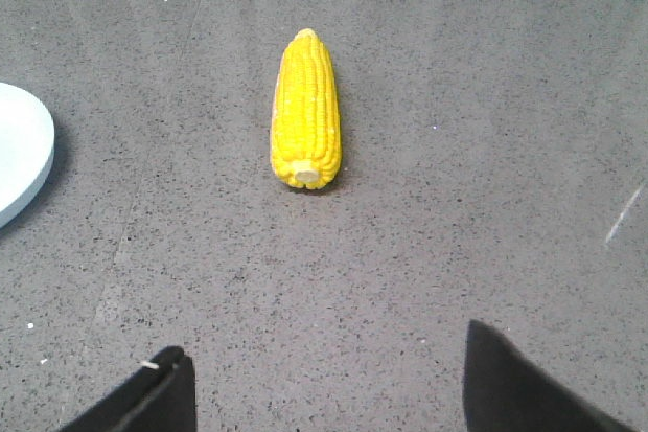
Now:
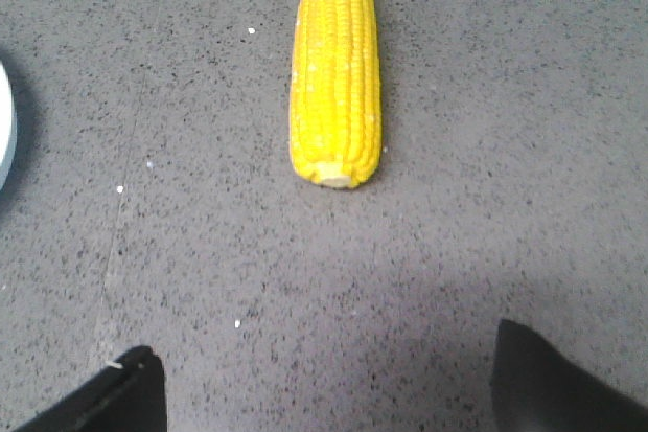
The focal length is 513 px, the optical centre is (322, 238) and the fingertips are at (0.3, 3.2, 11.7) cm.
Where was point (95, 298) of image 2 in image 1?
[105, 270]
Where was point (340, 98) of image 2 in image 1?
[308, 117]
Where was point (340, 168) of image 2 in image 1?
[309, 164]
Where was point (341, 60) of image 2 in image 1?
[309, 96]
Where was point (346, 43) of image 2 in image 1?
[312, 87]
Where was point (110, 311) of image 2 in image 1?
[117, 278]
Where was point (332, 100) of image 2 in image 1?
[303, 118]
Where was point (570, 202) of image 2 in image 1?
[491, 199]
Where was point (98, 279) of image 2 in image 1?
[109, 257]
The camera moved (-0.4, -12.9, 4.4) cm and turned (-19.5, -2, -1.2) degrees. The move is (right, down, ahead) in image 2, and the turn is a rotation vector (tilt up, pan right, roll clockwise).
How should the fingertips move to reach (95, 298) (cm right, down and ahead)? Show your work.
Match in image 1: (105, 270)
Lens distortion: small
Corrected for the turn = (105, 270) rotated by (19.5, 2, 1.2) degrees = (119, 88)
Shift in y = 88 − 298 = -210 px
Pixels from centre = 88 − 238 = -150 px
Depth = (focal length × move down − pixels from centre × move ahead) ÷ shift = (513 × (-12.9) − (-150) × 4.4) ÷ (-210) = (-6617.7 − (-660)) ÷ (-210) = -5957.7 ÷ (-210) = 28.4 cm
Right of the camera = (x − centre x) × depth ÷ focal length = (95 − 322) × 28.4 ÷ 513 = -12.6 cm
Down from the camera = (y − centre y) × depth ÷ focal length = (298 − 238) × 28.4 ÷ 513 = 3.3 cm
From the fingertips = (right, down, depth) − fingertips = (-12.6, 3.3, 28.4) − (0.3, 3.2, 11.7) = (-12.9, 0.1, 16.7) cm
Between the fingers? no
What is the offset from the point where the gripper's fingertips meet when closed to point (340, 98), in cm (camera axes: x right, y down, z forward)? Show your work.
Match in image 1: (308, 117)
Lens distortion: small
Corrected for the turn = (308, 117) rotated by (19.5, 2, 1.2) degrees = (330, -92)
Shift in y = -92 − 98 = -190 px
Pixels from centre = -92 − 238 = -330 px
Depth = (focal length × move down − pixels from centre × move ahead) ÷ shift = (513 × (-12.9) − (-330) × 4.4) ÷ (-190) = (-6617.7 − (-1452)) ÷ (-190) = -5165.7 ÷ (-190) = 27.2 cm
Right of the camera = (x − centre x) × depth ÷ focal length = (340 − 322) × 27.2 ÷ 513 = 1.0 cm
Down from the camera = (y − centre y) × depth ÷ focal length = (98 − 238) × 27.2 ÷ 513 = -7.4 cm
From the fingertips = (right, down, depth) − fingertips = (1.0, -7.4, 27.2) − (0.3, 3.2, 11.7) = (0.7, -10.6, 15.5) cm
Between the fingers? no
